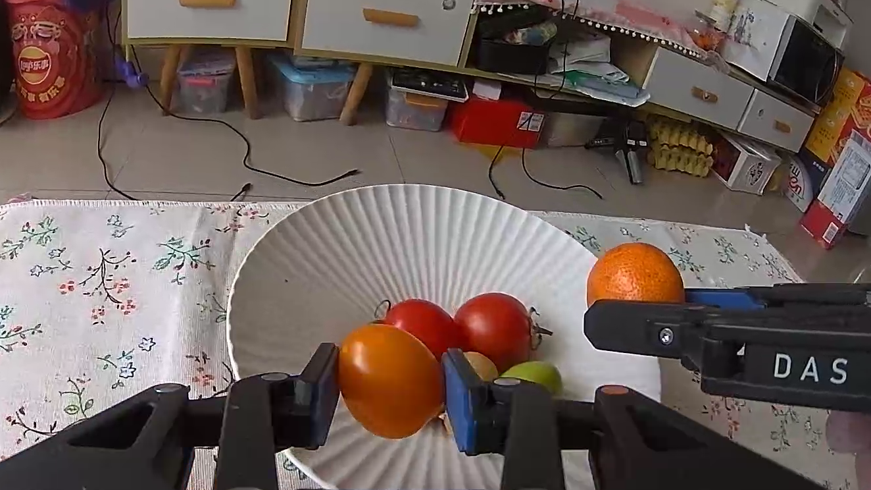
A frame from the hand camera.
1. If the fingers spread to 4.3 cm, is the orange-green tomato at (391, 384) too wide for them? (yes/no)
No.
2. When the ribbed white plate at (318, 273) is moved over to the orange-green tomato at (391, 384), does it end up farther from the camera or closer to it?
closer
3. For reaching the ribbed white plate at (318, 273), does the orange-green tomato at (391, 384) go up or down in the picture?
up
